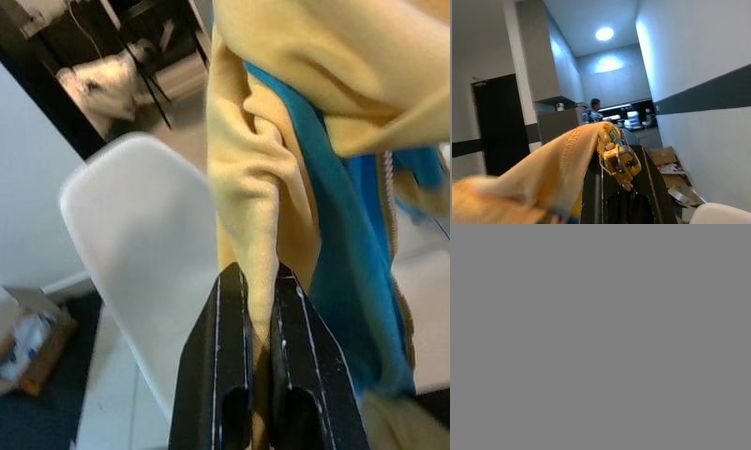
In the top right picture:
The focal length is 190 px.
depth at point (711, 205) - 66.4 centimeters
